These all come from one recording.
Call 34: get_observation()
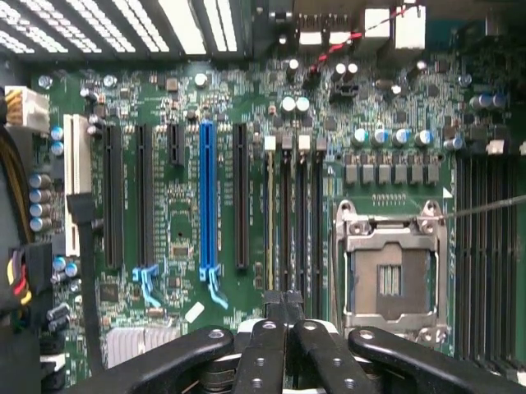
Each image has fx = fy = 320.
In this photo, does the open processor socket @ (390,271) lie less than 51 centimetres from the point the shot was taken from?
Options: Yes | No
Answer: Yes
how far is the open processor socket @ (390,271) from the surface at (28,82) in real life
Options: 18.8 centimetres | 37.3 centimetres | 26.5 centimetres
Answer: 26.5 centimetres
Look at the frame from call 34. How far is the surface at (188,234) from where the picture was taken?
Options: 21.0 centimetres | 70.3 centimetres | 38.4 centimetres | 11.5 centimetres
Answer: 21.0 centimetres
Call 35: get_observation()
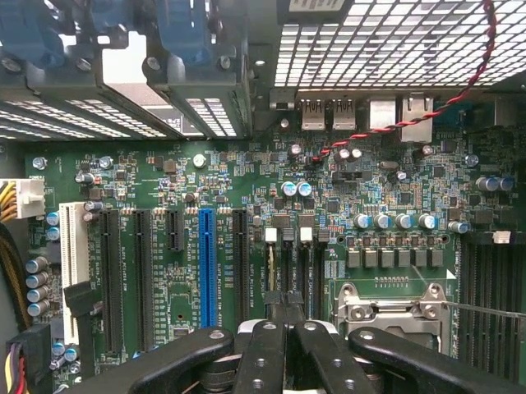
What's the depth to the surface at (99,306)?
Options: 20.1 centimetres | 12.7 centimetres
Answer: 20.1 centimetres
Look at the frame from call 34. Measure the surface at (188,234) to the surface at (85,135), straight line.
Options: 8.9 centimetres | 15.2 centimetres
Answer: 8.9 centimetres
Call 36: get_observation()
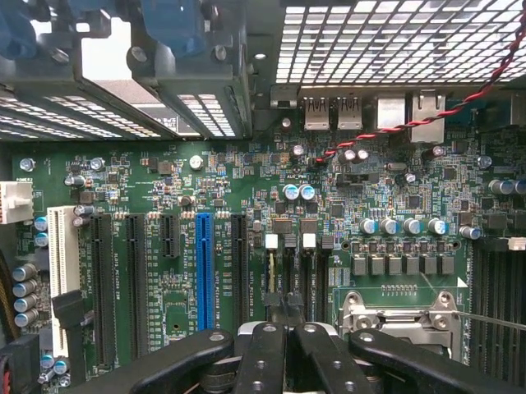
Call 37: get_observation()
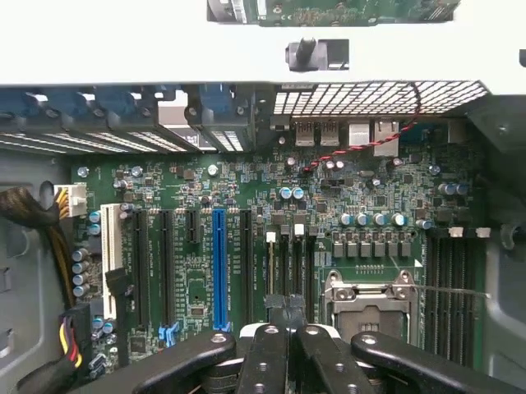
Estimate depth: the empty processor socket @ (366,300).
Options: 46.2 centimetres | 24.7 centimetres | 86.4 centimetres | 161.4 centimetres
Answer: 24.7 centimetres
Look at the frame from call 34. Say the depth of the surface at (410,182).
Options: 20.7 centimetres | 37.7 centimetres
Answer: 20.7 centimetres
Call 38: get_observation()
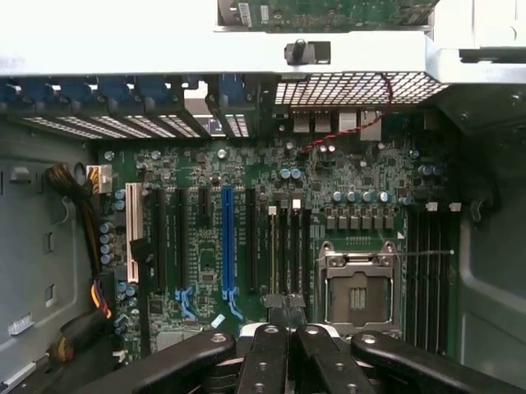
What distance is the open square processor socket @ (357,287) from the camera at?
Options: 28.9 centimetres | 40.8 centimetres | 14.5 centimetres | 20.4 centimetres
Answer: 28.9 centimetres
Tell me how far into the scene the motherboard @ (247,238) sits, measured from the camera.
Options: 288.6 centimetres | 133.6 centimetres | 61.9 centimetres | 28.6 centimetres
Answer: 28.6 centimetres
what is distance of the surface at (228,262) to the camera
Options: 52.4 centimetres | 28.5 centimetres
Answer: 28.5 centimetres
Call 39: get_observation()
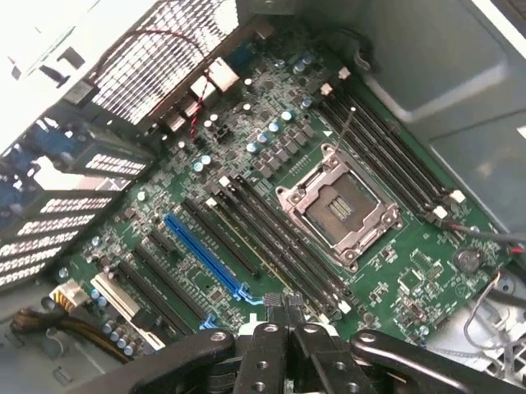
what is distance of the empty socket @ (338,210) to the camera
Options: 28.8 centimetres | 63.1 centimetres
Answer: 28.8 centimetres
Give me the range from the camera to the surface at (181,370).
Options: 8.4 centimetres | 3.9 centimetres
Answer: 8.4 centimetres
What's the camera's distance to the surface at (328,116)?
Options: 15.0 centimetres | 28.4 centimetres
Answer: 28.4 centimetres
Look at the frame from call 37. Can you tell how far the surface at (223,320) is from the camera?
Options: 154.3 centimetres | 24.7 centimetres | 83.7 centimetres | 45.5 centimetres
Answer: 24.7 centimetres
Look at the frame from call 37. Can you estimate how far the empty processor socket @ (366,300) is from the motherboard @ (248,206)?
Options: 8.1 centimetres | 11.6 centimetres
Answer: 11.6 centimetres
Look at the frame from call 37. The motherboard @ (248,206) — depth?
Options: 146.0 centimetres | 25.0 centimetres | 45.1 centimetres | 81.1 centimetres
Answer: 25.0 centimetres
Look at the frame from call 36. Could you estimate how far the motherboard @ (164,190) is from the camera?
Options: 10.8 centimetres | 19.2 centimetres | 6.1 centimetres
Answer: 19.2 centimetres
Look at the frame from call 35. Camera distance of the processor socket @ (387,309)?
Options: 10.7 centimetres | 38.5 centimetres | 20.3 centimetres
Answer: 20.3 centimetres
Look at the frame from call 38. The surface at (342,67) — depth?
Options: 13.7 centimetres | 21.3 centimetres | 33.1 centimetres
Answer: 13.7 centimetres
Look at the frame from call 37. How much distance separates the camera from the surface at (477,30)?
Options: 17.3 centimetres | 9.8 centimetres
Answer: 9.8 centimetres
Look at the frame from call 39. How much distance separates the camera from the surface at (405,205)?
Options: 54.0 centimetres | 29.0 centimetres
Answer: 29.0 centimetres
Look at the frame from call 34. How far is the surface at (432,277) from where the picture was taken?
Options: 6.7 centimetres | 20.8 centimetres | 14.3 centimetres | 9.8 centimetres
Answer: 20.8 centimetres
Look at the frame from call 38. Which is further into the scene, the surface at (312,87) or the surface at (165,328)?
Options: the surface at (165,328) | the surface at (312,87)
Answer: the surface at (165,328)
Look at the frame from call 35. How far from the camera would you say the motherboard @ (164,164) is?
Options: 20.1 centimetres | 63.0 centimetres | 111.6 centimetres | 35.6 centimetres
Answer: 20.1 centimetres
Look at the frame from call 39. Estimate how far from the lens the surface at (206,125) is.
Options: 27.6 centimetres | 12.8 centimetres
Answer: 27.6 centimetres
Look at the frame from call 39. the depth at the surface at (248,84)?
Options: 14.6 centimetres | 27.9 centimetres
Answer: 27.9 centimetres
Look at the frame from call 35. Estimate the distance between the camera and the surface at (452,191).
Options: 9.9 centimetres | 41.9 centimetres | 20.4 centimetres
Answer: 20.4 centimetres
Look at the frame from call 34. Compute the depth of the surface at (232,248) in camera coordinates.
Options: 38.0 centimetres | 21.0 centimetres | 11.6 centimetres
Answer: 21.0 centimetres
